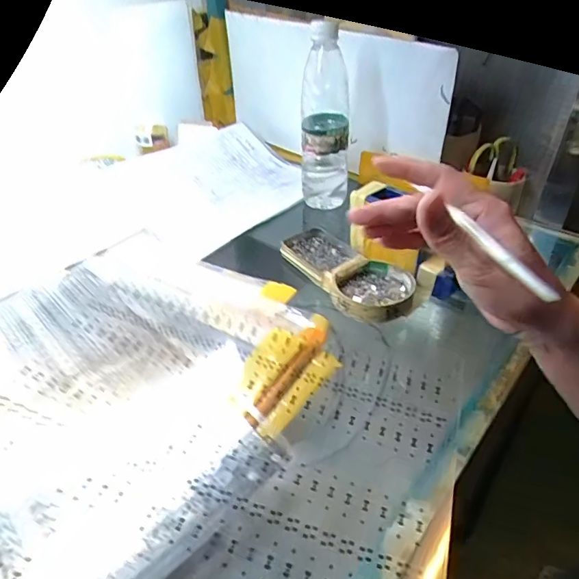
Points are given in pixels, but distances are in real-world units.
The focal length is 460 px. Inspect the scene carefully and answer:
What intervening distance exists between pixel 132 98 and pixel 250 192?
318 mm

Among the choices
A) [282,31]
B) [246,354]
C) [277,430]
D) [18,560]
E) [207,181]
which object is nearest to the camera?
[18,560]

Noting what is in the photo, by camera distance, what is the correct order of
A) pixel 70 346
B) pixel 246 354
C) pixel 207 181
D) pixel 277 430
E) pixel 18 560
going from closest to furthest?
pixel 18 560
pixel 277 430
pixel 246 354
pixel 70 346
pixel 207 181

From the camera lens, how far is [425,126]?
0.651 metres

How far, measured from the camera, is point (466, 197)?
279 millimetres

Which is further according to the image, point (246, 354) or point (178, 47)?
point (178, 47)

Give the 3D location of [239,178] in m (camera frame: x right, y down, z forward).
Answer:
(-0.081, -0.178, 0.735)

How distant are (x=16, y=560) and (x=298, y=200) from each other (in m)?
0.527

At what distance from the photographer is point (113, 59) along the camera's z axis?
0.816m

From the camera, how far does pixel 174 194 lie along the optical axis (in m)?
0.696

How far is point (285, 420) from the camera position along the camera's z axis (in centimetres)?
32.4

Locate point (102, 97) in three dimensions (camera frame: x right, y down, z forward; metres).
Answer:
(-0.344, -0.353, 0.843)

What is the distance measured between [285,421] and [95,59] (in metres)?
0.787

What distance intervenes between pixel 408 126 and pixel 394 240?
0.416 metres

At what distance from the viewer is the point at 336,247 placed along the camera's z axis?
0.559m

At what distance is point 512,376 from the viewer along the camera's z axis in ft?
1.296

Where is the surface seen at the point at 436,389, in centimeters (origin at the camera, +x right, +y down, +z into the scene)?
(11.2, 7.5, 34.7)

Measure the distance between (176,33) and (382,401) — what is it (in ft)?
2.355

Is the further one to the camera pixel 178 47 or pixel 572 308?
pixel 178 47

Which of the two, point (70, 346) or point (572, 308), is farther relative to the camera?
point (70, 346)

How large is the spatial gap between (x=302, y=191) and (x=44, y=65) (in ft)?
1.786

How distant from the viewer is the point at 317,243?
576mm

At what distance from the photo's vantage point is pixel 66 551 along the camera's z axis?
0.262m
